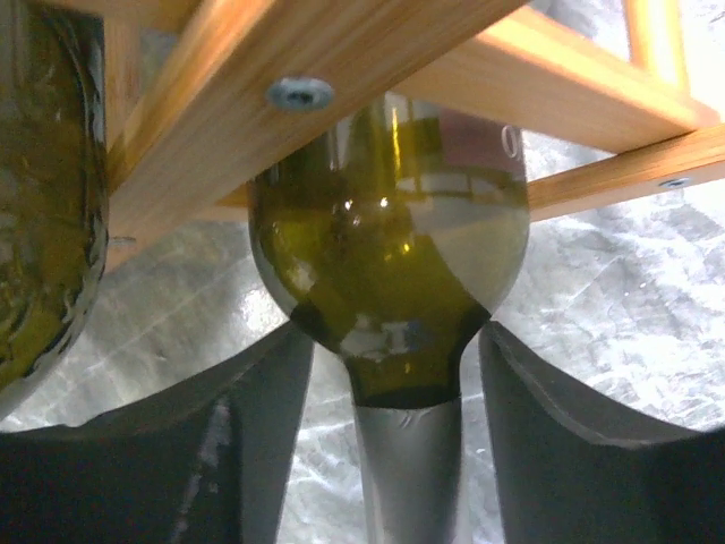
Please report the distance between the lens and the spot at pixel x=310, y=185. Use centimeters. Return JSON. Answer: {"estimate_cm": 10.5}
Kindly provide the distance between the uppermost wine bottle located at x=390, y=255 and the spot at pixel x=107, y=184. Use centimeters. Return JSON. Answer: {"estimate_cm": 5.2}
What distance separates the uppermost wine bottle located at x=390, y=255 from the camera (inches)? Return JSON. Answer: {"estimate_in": 4.1}
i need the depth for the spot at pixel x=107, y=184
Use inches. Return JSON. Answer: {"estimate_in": 3.3}
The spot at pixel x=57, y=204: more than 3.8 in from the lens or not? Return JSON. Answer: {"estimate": false}
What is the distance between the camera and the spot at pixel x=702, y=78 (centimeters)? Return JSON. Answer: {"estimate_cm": 19.7}
